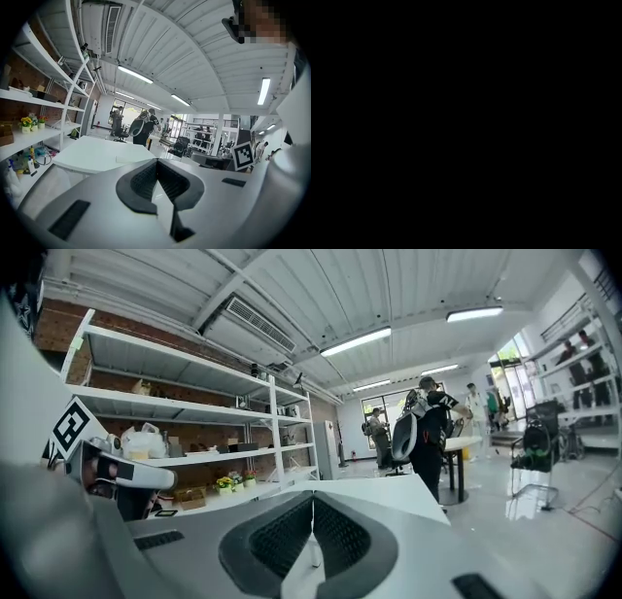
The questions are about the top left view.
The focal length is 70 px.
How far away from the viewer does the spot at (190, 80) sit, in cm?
224 cm
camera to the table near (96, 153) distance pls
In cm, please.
47 cm
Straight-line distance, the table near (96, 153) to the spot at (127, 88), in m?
4.31 m
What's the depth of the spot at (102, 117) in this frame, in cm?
444 cm
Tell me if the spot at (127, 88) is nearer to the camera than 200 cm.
No
